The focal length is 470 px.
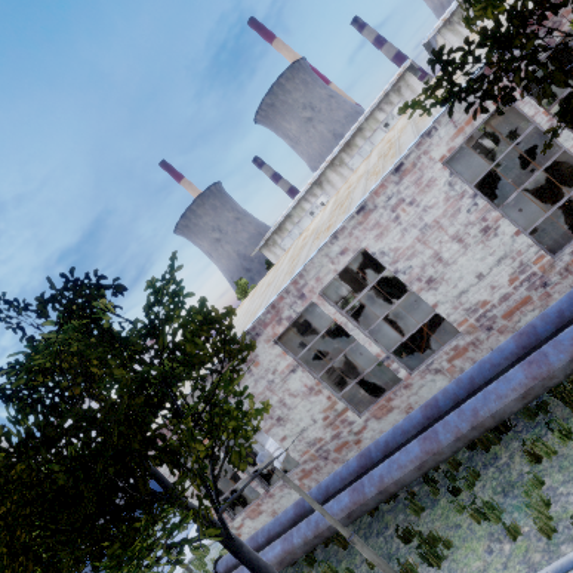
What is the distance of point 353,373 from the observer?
16184 mm

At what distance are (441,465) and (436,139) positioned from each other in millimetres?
6977

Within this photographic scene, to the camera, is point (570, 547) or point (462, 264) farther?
point (462, 264)

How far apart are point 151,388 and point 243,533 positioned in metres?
47.6

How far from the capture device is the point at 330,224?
41.2 ft

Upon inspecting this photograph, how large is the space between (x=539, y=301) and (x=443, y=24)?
24.0 metres

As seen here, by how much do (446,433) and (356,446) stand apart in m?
5.16

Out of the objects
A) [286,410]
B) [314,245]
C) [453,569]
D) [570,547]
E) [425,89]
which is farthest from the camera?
[286,410]

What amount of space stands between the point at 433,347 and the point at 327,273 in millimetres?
5668

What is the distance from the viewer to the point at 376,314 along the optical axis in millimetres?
23771

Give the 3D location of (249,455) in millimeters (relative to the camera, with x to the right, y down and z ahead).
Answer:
(-1483, 6579, 18938)

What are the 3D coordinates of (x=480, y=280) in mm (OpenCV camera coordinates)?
(4365, -158, 10836)

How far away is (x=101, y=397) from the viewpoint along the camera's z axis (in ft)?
32.0

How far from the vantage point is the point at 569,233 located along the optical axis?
42.6 ft

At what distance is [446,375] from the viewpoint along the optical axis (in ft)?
39.1

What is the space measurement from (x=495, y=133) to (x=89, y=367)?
113ft

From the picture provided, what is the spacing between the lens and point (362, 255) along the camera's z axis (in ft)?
78.8

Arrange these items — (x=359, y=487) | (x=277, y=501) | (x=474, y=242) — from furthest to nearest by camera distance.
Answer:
1. (x=277, y=501)
2. (x=474, y=242)
3. (x=359, y=487)

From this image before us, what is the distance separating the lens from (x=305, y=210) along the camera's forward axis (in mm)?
34707

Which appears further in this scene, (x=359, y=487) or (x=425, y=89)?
(x=359, y=487)

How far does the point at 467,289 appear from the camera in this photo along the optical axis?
1100 cm

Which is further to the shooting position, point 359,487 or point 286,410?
point 286,410

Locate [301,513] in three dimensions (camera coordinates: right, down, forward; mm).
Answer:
(339, 5468, 11823)
